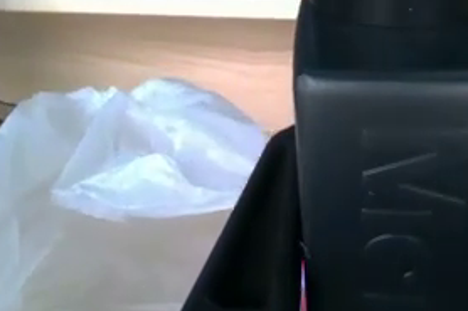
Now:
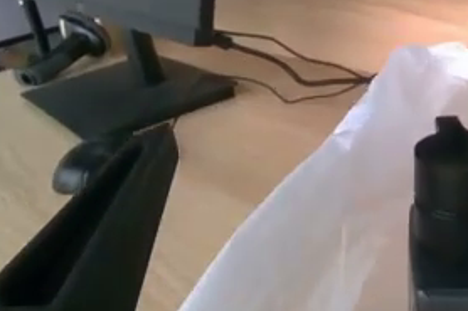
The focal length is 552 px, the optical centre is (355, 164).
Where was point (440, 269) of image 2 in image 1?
moved
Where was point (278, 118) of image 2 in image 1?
out of view
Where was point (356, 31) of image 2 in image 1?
[62, 75]
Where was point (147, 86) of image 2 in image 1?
out of view
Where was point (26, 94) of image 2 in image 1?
out of view
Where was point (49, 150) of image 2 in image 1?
out of view
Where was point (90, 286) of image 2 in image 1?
on the gripper
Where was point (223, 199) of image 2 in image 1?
out of view
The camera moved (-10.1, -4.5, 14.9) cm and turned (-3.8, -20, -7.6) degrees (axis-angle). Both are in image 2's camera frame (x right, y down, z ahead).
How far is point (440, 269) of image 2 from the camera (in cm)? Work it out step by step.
In image 1: it moved, so can't triangulate
Depth ≈ 14.7 cm
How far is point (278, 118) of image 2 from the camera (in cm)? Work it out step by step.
In image 1: out of view, so can't triangulate
Depth ≈ 56.9 cm
